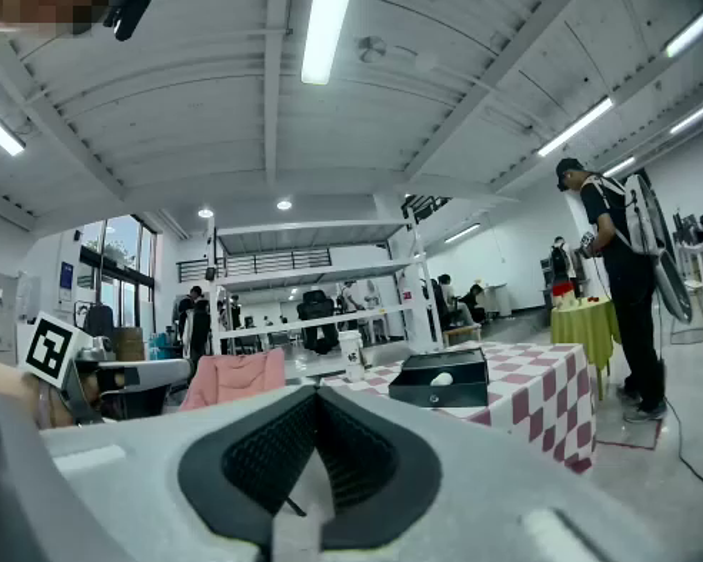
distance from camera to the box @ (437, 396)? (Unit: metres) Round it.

0.5 meters

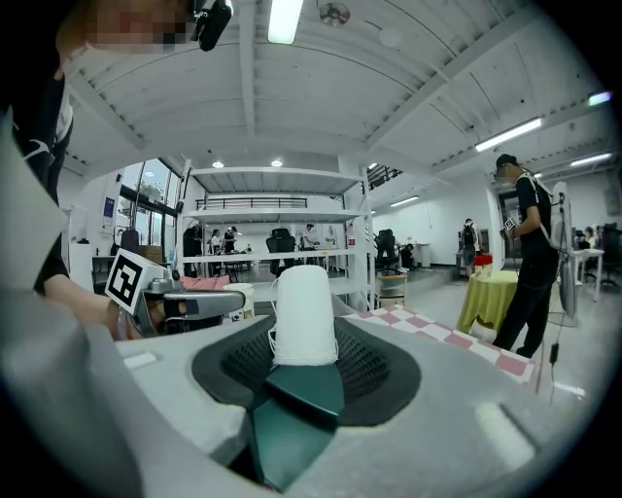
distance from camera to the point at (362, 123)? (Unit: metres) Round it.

1.8 meters

